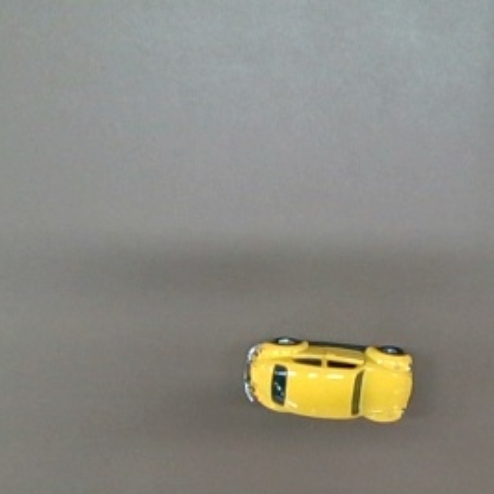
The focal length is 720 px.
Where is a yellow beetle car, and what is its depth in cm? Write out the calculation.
Pixel: (331, 379)
Edge pixels: (244, 373), (412, 388)
Size in the image = sqrt((412 - 244)^2 + (388 - 373)^2) = 169 px
Physical size ≈ 10.9 cm
Depth = focal length * physical size / size in the image = 720 * 10.9 / 169 = 46.4 cm
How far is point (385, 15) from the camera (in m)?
0.428
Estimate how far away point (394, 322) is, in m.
0.476
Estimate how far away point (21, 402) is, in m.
0.492
